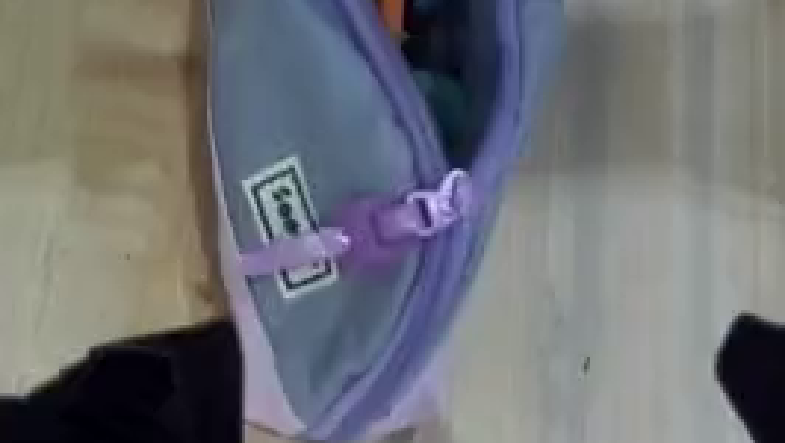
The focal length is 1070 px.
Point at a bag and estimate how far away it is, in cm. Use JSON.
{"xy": [349, 119], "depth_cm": 30.0}
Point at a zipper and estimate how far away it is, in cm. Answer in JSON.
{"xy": [361, 406], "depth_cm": 31.8}
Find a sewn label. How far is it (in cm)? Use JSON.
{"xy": [278, 187], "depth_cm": 32.5}
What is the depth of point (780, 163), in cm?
43.2
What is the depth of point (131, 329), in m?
0.358
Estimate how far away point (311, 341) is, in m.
0.319
